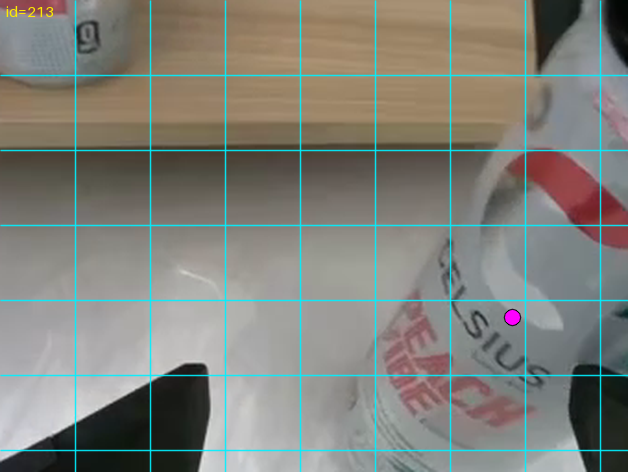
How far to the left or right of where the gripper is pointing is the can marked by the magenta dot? right 2.6 cm
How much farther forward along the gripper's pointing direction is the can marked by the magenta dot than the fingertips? 1.5 cm
